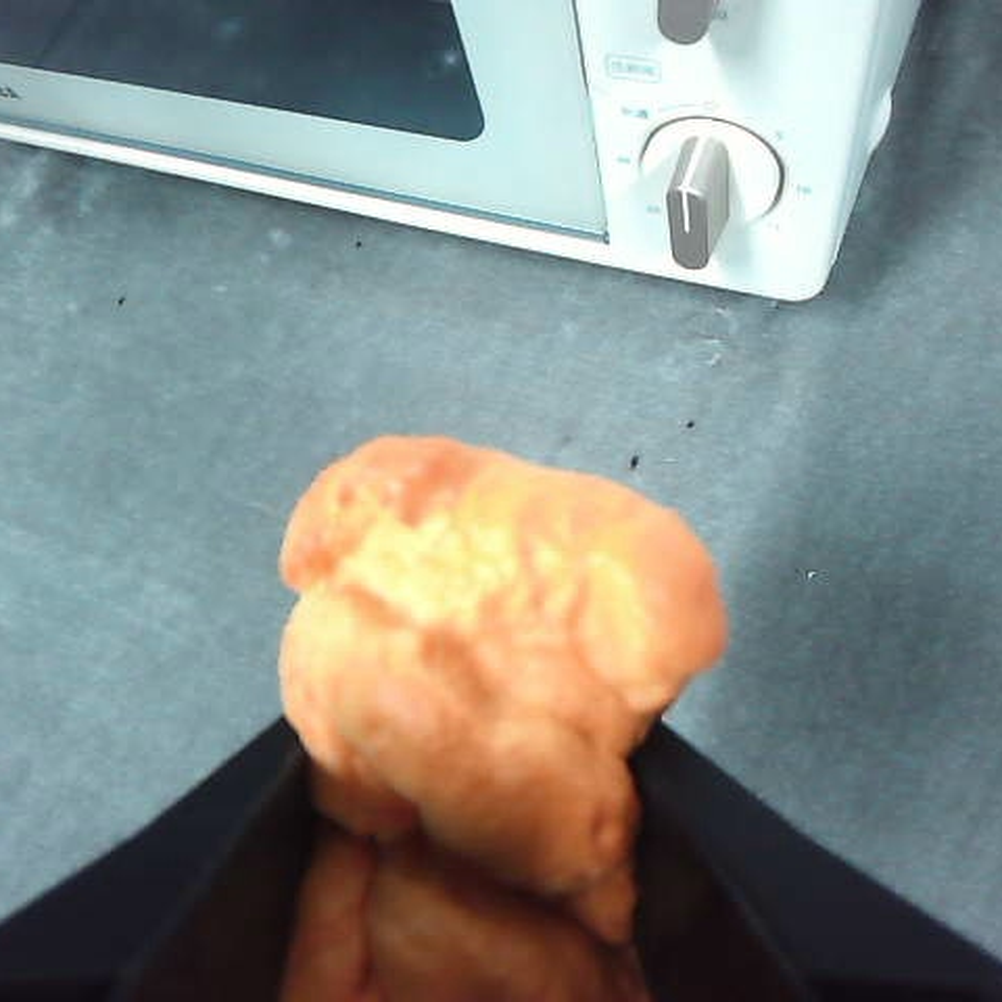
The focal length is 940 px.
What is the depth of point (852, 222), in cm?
31.7
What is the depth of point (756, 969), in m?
0.074
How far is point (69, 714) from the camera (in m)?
0.313
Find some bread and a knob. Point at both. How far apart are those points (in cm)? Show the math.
Bread: pixel (495, 648), depth ≈ 10.3 cm
Knob: pixel (698, 182), depth ≈ 22.4 cm
Offset across the image ≈ 10.5 cm
Depth offset = 22.4 - 10.3 = 12.1 cm
Distance = √(offset across the image² + depth offset²) = √(10.5² + 12.1²) = 16.0 cm
